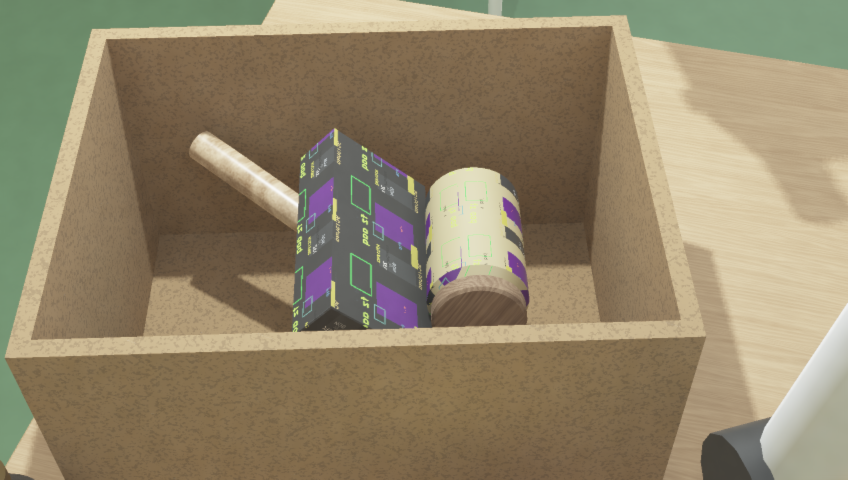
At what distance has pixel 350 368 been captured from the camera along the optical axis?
650 mm

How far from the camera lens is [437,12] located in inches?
47.24

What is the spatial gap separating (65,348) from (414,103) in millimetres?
357

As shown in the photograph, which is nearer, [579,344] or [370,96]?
[579,344]

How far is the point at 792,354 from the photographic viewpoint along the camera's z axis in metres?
0.898

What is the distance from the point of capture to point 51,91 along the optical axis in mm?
2323

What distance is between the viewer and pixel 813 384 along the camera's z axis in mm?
526

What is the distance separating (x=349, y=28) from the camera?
82.9 cm

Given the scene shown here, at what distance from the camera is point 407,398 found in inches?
26.59

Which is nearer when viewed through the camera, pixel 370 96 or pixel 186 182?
pixel 370 96

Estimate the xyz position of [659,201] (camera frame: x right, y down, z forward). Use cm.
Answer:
(15.0, -2.5, 70.9)

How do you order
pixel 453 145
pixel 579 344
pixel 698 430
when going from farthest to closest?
pixel 453 145 → pixel 698 430 → pixel 579 344

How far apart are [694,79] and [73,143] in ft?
2.099

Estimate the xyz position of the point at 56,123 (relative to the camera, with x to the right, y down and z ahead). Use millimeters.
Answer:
(-745, -236, 2257)

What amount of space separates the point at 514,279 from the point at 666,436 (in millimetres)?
142

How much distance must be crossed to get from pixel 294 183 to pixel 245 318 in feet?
0.396

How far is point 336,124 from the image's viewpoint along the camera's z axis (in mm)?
893

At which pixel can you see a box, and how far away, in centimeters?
(358, 242), 76.4 centimeters
